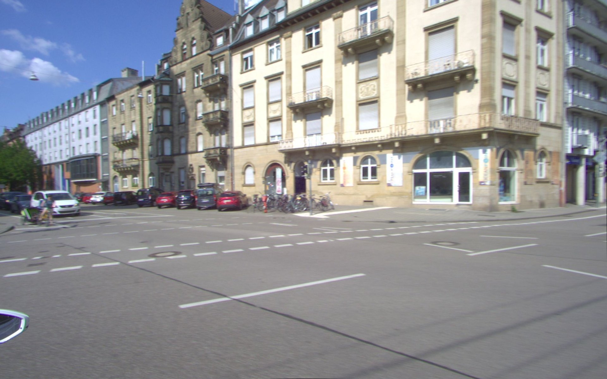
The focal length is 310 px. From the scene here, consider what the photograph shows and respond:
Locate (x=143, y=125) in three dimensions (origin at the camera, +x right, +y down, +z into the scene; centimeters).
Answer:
(-2240, -939, 4323)

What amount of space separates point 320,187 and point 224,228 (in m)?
13.7

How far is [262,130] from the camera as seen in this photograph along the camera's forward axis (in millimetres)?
29692

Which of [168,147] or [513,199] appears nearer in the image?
[513,199]

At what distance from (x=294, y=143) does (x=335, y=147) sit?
13.5 feet

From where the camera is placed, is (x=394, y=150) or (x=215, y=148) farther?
(x=215, y=148)

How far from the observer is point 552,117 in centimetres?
2156

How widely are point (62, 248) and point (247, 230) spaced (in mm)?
5826

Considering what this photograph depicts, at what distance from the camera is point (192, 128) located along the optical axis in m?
36.6

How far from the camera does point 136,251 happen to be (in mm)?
8209

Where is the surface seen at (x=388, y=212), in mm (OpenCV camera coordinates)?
(5293, 1020, 19527)

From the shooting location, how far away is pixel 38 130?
75.5 meters

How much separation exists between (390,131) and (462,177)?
7312 mm

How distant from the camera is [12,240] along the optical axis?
35.6 ft

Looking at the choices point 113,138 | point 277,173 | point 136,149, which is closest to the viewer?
point 277,173

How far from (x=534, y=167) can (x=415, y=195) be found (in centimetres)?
791

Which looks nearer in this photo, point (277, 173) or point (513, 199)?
point (513, 199)

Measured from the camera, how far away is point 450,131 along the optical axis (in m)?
18.7

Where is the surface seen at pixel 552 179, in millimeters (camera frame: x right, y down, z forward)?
(17278, -1041, 21593)

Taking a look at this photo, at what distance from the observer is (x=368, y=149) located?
75.5ft

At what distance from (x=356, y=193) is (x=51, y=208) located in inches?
740

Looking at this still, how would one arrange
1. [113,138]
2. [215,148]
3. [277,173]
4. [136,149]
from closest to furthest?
1. [277,173]
2. [215,148]
3. [136,149]
4. [113,138]

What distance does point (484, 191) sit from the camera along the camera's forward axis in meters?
18.5
